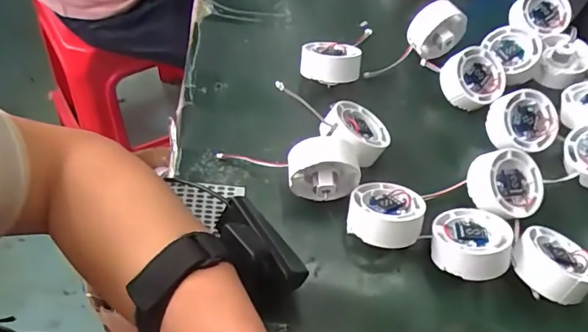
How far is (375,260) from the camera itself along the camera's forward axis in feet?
1.19

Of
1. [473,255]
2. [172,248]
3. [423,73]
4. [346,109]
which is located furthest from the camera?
[423,73]

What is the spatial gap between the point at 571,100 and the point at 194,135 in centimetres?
35.0

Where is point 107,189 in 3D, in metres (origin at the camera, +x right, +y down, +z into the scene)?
(-0.123, 0.015, 0.313)

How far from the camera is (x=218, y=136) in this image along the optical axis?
1.497 feet

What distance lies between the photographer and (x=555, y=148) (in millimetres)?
442

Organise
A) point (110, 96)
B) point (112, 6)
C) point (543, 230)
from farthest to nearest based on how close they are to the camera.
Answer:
point (110, 96) → point (112, 6) → point (543, 230)

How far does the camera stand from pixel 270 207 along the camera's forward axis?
0.39 metres

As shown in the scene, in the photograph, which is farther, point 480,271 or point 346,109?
point 346,109

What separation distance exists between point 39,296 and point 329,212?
0.99 meters

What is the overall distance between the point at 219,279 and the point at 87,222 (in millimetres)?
106

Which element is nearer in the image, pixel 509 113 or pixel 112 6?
pixel 509 113

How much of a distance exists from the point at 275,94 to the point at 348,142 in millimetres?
128

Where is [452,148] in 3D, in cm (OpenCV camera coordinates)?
(14.5, -1.6, 43.5)

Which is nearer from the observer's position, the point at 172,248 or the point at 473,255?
the point at 172,248

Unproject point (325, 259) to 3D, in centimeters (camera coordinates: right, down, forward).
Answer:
(2.3, 7.0, 35.7)

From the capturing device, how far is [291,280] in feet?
1.00

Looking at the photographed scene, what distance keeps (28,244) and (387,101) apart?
101.9 centimetres

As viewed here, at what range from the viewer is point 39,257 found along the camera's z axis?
113.1 centimetres

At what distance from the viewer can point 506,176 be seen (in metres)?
0.37

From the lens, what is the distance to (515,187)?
0.37m

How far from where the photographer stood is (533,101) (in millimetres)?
414

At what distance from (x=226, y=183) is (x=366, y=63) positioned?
0.611ft
